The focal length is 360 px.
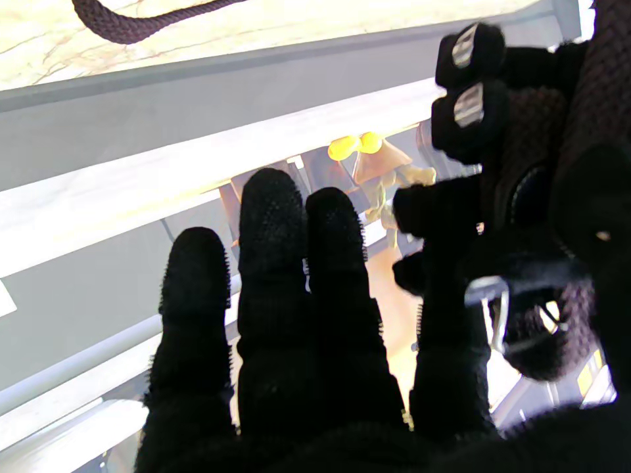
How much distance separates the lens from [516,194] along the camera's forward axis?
0.110m

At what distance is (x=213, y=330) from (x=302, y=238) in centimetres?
3.6

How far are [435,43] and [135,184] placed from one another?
0.532 metres

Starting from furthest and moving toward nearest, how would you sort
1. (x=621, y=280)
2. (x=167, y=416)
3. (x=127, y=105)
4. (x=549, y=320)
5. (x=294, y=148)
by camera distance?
(x=294, y=148)
(x=127, y=105)
(x=549, y=320)
(x=167, y=416)
(x=621, y=280)

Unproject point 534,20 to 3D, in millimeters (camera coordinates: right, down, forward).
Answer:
(477, -472, 735)

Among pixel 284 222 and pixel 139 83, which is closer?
pixel 284 222

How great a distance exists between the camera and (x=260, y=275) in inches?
3.87

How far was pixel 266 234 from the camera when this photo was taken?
0.097m

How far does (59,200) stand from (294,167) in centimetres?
24.0

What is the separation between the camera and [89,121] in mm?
369

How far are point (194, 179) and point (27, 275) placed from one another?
168 millimetres

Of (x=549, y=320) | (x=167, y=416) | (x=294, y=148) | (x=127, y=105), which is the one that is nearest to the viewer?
(x=167, y=416)

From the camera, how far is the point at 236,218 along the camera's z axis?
419mm

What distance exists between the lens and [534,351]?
12.7 centimetres

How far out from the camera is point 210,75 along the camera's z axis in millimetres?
426

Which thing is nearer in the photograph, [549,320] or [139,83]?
[549,320]

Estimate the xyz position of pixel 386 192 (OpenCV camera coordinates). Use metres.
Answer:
(0.105, -0.065, 0.519)

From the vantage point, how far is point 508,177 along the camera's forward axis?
0.368 feet

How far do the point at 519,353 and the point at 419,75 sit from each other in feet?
1.814

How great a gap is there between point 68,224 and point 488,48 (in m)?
0.372

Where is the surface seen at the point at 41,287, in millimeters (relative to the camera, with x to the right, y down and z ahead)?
(-240, 45, 337)

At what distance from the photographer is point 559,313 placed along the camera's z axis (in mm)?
120

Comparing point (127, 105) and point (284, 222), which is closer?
point (284, 222)
